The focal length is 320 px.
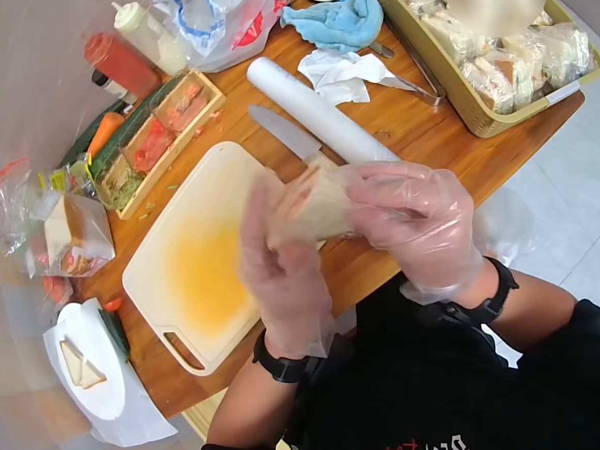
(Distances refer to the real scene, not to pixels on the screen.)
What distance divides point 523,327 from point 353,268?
9.18 inches

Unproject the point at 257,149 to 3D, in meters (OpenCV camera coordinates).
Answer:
(-0.066, -0.114, 0.473)

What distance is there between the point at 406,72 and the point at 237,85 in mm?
284

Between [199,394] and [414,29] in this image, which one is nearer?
[414,29]

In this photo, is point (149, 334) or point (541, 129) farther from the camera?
point (149, 334)

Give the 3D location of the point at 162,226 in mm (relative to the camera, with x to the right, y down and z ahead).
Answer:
(-235, 6, 502)

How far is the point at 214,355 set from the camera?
0.454 metres

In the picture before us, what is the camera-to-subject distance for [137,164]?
478 millimetres

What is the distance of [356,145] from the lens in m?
0.399

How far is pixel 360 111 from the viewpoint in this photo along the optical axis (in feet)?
1.433

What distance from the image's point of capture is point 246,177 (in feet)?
1.522

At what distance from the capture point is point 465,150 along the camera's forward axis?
1.287ft

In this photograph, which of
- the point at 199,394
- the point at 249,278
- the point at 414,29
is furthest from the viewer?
the point at 199,394

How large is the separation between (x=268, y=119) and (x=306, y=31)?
0.149 m

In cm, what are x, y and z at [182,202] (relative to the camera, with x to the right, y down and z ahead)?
(-19.4, -3.3, 49.2)

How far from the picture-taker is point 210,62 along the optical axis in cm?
46.1

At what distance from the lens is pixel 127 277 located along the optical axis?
0.517m

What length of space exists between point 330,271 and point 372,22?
35.8cm

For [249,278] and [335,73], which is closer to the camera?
[249,278]

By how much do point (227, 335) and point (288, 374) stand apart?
0.577 ft

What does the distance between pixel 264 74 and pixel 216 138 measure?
13.2cm

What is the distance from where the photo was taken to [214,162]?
0.482m

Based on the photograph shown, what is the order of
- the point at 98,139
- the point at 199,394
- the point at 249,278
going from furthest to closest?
the point at 98,139, the point at 199,394, the point at 249,278
